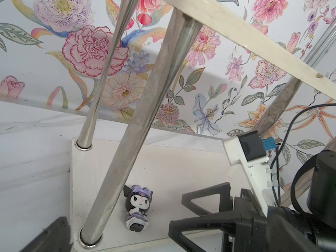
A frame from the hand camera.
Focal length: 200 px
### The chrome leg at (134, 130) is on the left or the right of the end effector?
Left

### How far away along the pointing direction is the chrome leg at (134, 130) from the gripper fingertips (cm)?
About 9.7 centimeters

